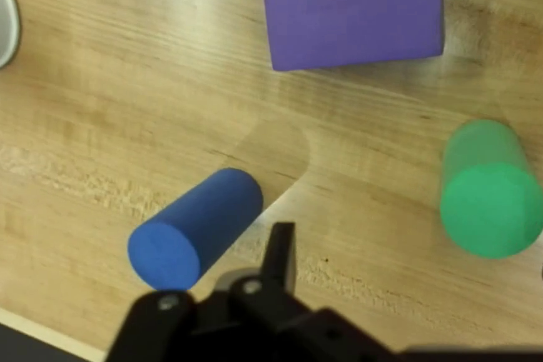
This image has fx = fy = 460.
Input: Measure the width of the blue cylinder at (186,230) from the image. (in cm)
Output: 3.6 centimeters
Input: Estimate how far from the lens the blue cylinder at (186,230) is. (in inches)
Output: 8.4 inches
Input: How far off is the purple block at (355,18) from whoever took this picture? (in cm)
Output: 19.3 centimeters
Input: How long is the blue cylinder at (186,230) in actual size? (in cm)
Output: 8.5 centimeters
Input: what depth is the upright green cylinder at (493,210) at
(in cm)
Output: 16.8 centimeters
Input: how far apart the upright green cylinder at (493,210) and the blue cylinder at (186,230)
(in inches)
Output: 5.4 inches
